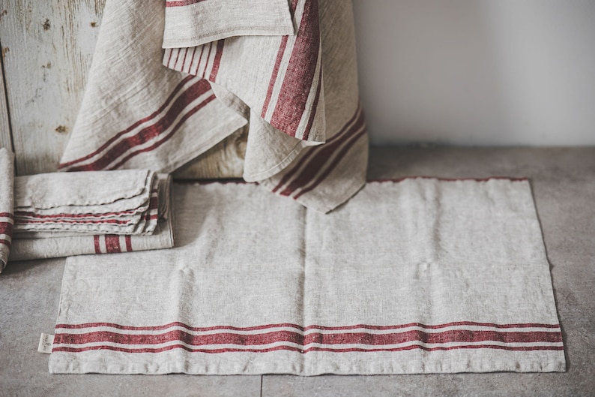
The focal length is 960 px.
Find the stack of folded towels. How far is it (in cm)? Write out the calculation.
Position in the image: (86, 203)
Edges: (14, 206), (156, 200)
Span in pixels = √((156 - 14)² + (206 - 200)²) = 142 px
Actual span ≈ 20.8 cm
Distance from the camera = focal length · actual span / span in pixels = 960 · 20.8 / 142 = 140.6 cm
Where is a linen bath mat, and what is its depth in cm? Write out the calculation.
Position in the image: (323, 287)
Edges: (61, 305), (548, 272)
Span in pixels = √((548 - 61)² + (305 - 272)²) = 488 px
Actual span ≈ 69.2 cm
Distance from the camera = focal length · actual span / span in pixels = 960 · 69.2 / 488 = 136.1 cm
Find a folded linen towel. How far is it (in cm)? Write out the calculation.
Position in the image: (99, 240)
Edges: (10, 257), (171, 219)
Span in pixels = √((171 - 10)² + (257 - 219)²) = 165 px
Actual span ≈ 24.1 cm
Distance from the camera = focal length · actual span / span in pixels = 960 · 24.1 / 165 = 140.2 cm
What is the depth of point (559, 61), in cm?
153.0
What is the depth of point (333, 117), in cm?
146.6
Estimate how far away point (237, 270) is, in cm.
139.0
